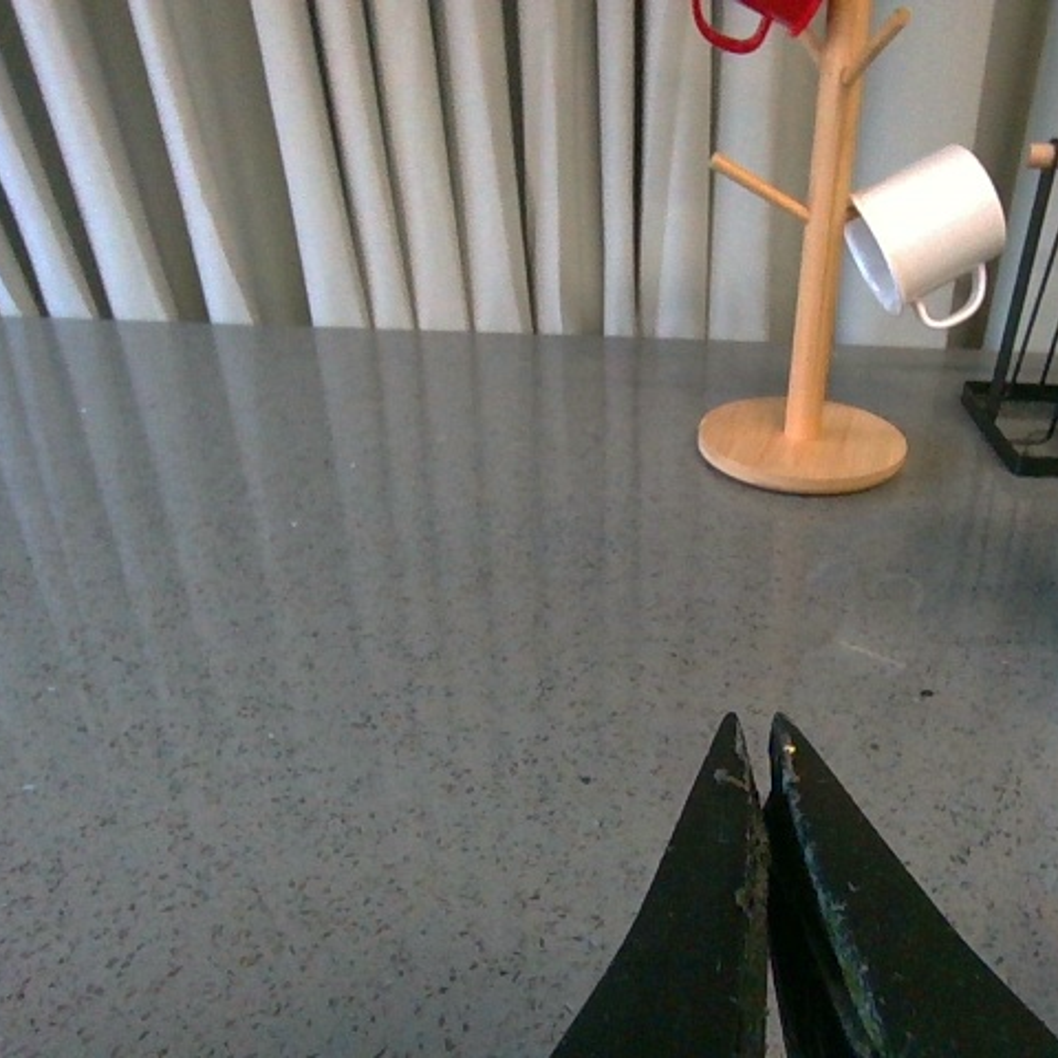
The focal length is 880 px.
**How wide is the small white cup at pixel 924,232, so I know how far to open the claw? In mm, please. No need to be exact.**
80 mm

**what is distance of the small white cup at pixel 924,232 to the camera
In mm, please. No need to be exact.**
456 mm

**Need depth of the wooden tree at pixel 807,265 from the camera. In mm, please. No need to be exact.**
482 mm

